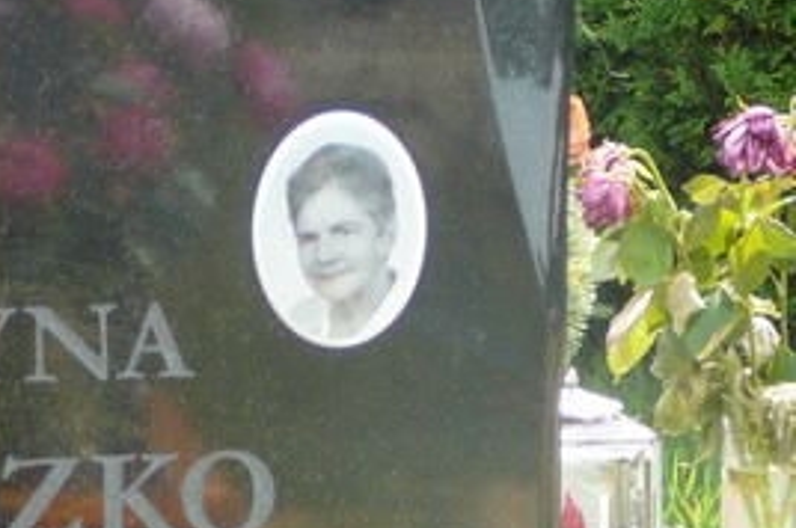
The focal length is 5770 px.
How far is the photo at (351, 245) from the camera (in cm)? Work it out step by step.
Opposite edges: (339, 110), (339, 349)
Actual span ≈ 14.5 cm
Span in the image = 349 − 110 = 239 px
Depth = focal length × actual span ÷ span in the image = 5770 × 14.5 ÷ 239 = 350.1 cm
